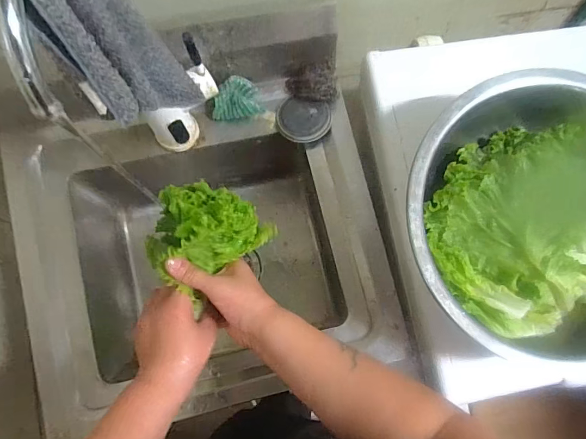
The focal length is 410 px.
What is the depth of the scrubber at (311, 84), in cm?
63.5
